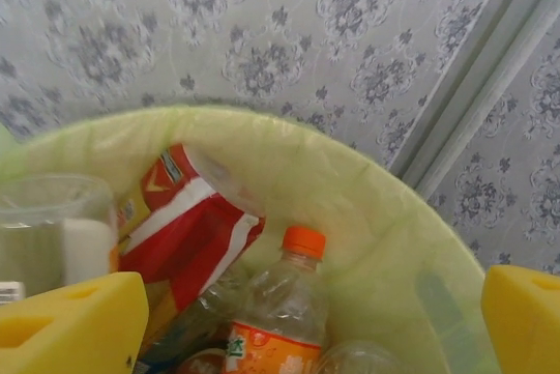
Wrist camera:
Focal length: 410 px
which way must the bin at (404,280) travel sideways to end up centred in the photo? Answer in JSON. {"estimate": "left"}
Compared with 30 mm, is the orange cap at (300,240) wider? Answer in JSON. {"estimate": false}
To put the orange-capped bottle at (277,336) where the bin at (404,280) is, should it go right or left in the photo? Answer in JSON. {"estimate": "right"}
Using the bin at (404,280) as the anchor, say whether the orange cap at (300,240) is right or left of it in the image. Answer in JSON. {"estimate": "left"}
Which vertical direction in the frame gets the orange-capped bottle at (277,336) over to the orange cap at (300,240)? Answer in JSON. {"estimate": "up"}
